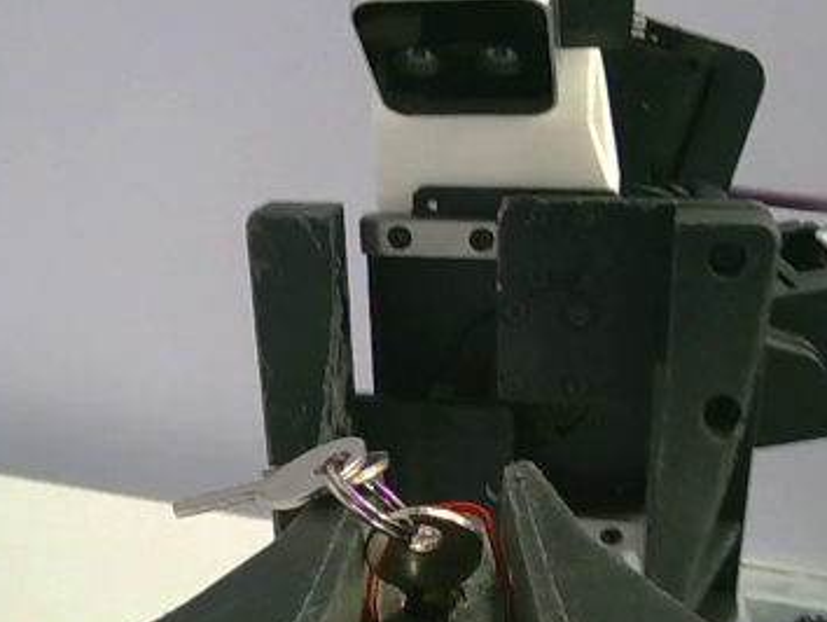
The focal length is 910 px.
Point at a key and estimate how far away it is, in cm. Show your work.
Position in the image: (428, 562)
Edges: (368, 537), (477, 565)
Size in the image = √((477 − 368)² + (565 − 537)²) = 113 px
Real size ≈ 1.4 cm
Distance = focal length × real size / size in the image = 910 × 1.4 / 113 = 11.3 cm
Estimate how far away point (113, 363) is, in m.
0.72
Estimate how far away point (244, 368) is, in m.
0.71
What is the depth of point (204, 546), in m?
0.65
